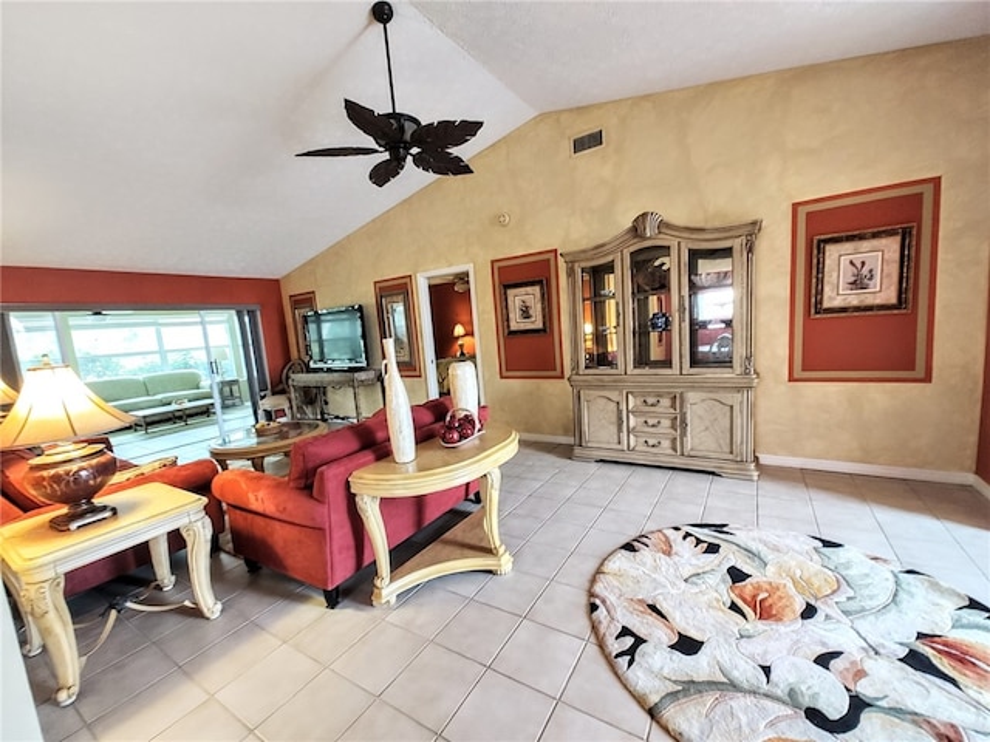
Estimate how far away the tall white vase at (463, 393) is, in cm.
235.0
